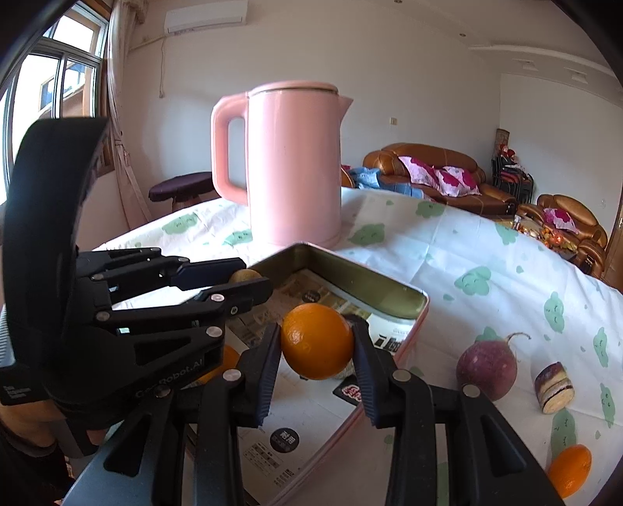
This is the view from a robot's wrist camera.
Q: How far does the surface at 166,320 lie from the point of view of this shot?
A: About 9.0 cm.
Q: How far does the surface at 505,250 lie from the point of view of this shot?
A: About 26.7 cm.
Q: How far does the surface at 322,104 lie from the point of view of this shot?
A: About 23.4 cm.
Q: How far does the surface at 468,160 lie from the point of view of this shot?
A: About 263.5 cm.
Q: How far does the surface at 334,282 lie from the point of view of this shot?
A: About 25.6 cm.
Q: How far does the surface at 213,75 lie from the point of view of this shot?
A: About 154.8 cm.
